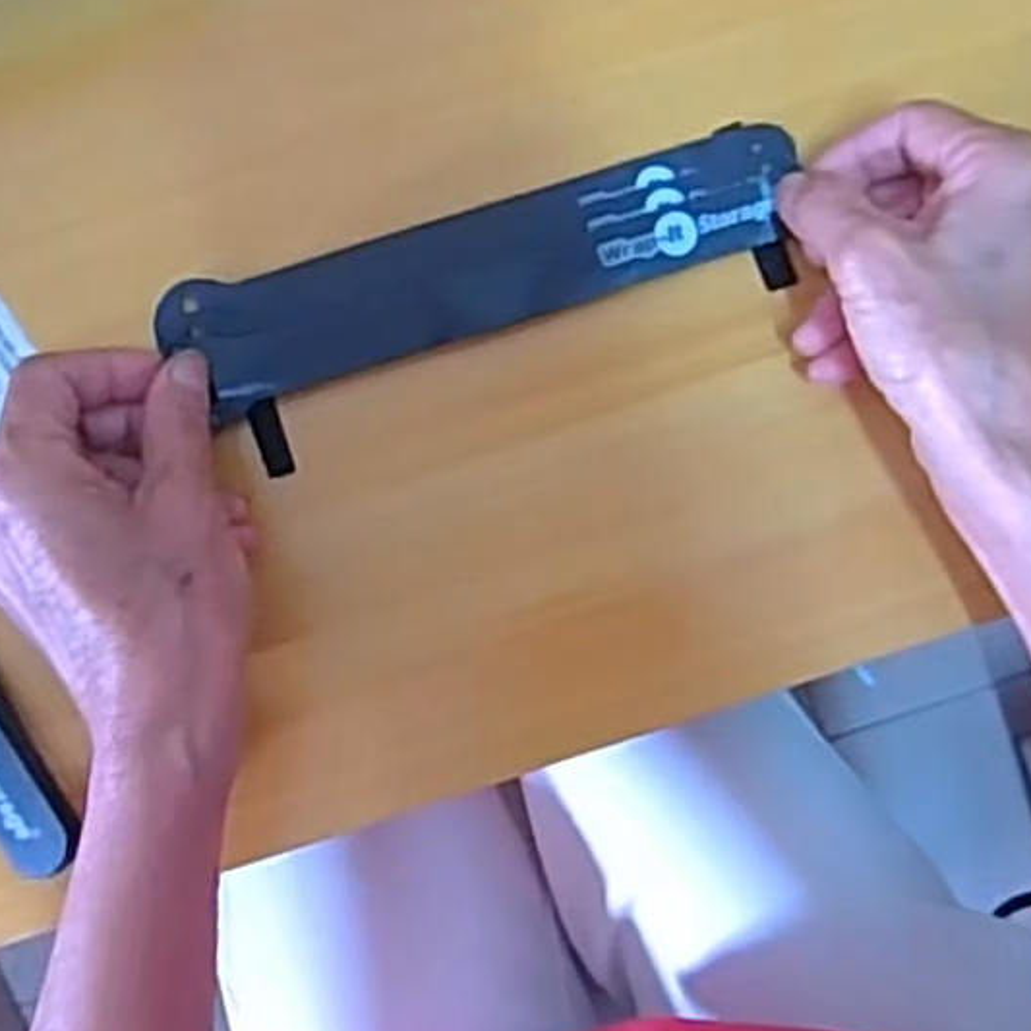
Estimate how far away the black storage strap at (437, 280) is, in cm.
40.6
